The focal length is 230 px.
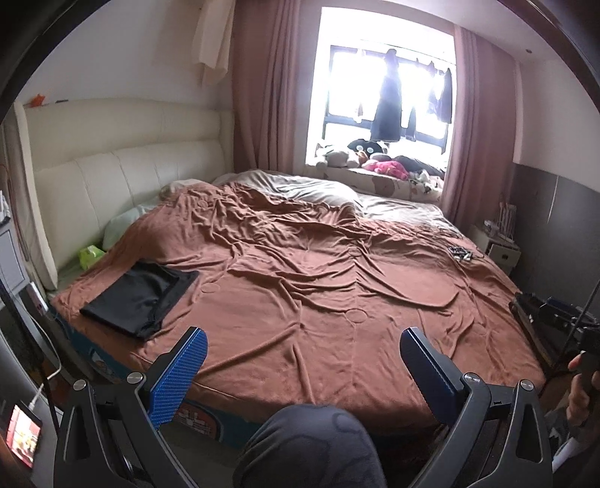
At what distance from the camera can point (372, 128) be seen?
1.849 meters

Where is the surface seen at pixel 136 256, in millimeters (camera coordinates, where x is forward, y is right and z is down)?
(637, -563, -13)

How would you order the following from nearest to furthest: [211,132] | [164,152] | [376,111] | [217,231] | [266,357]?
1. [266,357]
2. [217,231]
3. [164,152]
4. [211,132]
5. [376,111]

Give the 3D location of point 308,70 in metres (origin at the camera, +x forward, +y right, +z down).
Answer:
(1.422, 0.054, -1.565)

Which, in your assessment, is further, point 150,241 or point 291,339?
point 150,241

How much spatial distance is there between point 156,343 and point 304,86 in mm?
1968

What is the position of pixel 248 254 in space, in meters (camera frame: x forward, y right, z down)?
(0.790, -0.186, -0.020)

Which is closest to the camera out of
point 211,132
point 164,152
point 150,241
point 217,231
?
point 150,241

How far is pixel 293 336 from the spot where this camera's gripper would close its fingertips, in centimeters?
36.0

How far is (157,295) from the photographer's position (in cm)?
51.3

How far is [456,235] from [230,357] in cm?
132.2

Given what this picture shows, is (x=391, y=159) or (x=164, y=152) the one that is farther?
(x=391, y=159)

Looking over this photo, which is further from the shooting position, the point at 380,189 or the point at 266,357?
the point at 380,189

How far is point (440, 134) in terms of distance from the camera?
201.0 centimetres

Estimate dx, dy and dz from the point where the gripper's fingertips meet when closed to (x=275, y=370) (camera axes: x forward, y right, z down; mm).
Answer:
(257, -48, 167)

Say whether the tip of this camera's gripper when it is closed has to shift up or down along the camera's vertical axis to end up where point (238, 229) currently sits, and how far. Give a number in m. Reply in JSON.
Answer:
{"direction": "up", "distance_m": 0.161}

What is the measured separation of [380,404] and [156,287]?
0.601 meters

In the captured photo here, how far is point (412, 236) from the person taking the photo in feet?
3.418

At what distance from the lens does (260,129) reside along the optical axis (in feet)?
5.268

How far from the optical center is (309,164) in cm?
176.3

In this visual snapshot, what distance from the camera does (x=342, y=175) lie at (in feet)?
5.794

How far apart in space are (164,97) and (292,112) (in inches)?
40.42

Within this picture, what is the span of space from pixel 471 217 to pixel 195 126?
7.333ft

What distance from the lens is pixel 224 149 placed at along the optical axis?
160.9cm

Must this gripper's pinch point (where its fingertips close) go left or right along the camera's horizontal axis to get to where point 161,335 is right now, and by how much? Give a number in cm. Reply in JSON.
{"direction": "left", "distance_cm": 30.1}

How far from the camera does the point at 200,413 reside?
0.397 meters

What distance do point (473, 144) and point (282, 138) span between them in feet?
5.046
